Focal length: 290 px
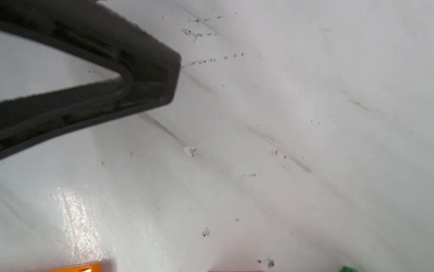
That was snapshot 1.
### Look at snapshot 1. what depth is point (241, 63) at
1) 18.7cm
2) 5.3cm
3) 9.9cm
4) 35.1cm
1

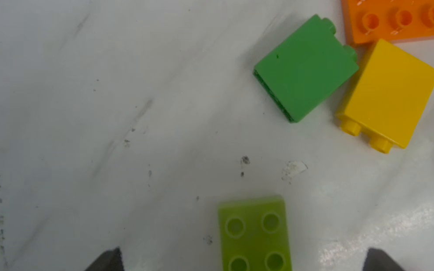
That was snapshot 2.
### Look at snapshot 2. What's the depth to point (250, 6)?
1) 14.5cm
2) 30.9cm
1

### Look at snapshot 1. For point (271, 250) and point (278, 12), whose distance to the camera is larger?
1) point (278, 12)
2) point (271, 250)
1

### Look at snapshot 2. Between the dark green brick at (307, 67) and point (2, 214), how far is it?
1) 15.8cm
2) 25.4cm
1

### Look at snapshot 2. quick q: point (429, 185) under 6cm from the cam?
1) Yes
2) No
2

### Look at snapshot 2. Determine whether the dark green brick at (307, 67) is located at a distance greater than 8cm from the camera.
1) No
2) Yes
2

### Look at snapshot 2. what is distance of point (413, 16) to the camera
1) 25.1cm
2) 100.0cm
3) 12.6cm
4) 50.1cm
3

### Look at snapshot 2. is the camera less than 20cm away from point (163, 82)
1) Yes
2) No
1

